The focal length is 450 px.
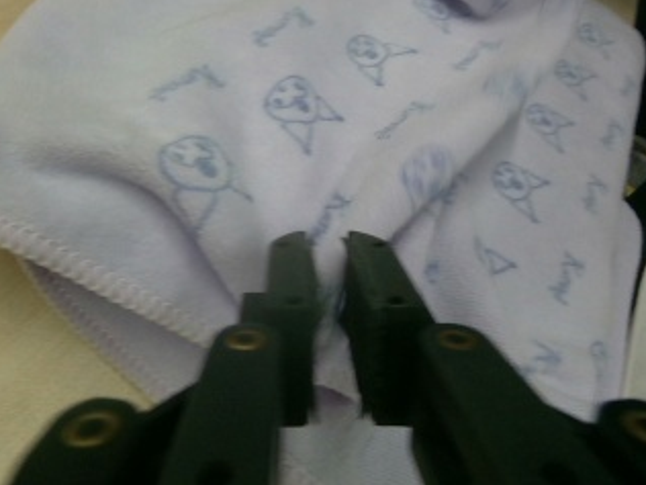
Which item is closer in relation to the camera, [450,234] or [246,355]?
[246,355]

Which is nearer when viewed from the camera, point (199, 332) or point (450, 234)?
point (199, 332)

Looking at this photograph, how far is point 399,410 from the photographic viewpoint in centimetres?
7.8

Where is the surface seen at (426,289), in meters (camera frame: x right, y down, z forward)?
(0.031, 0.014, 0.137)

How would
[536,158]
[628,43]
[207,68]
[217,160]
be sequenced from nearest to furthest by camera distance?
[217,160], [207,68], [536,158], [628,43]

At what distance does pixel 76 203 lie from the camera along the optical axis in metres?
0.09

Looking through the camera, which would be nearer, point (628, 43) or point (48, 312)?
point (48, 312)

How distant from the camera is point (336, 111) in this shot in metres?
0.16

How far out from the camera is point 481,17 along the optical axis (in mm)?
229

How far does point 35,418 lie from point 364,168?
117 mm

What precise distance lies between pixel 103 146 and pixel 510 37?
0.21 metres

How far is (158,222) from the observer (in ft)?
0.34

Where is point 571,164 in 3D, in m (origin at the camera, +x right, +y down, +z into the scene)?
(0.106, -0.034, 0.200)

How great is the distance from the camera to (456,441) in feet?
0.19

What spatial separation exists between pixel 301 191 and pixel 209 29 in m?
0.08

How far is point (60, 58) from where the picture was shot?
0.13m

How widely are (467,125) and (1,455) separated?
0.593ft

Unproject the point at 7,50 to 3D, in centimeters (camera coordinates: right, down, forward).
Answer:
(-9.2, -5.6, 12.0)

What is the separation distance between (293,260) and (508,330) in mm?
81

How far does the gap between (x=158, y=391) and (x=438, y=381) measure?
6.0cm

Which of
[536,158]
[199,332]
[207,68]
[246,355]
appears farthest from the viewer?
[536,158]

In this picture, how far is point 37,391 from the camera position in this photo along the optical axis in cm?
10.5

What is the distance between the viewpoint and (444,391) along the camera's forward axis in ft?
0.21
